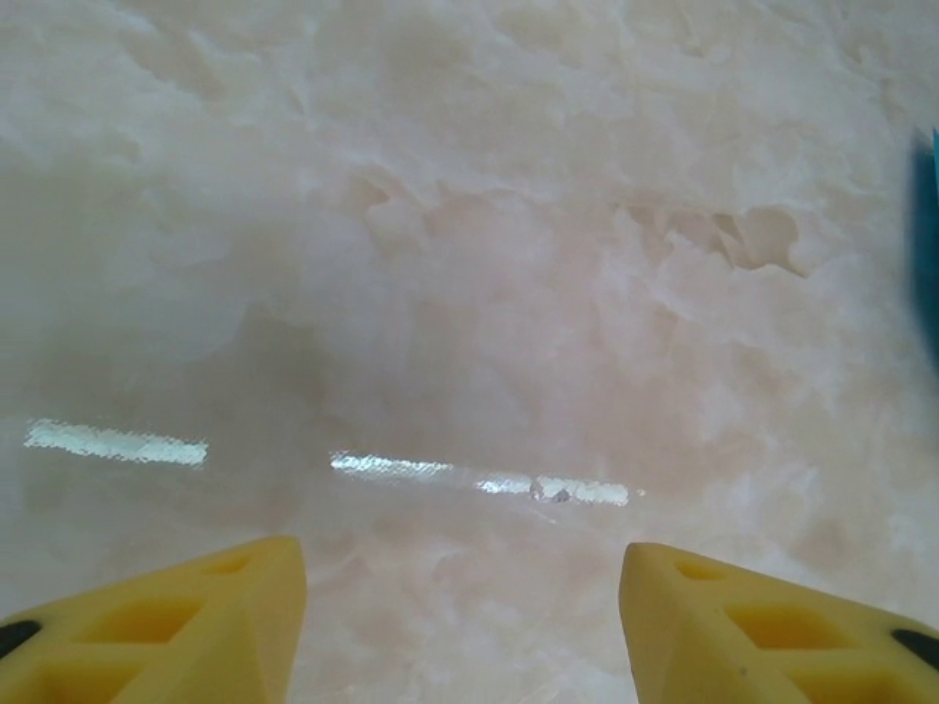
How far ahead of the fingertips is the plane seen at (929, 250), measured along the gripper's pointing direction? 0.173 m
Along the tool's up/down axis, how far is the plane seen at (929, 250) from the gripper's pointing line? up: 0.006 m
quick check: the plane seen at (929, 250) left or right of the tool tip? right
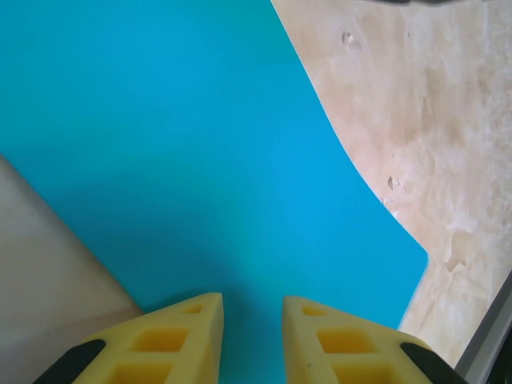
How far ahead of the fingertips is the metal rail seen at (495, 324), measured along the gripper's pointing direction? 0.122 m
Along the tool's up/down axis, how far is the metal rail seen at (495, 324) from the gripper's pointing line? down: 0.144 m
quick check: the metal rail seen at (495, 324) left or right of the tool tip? right
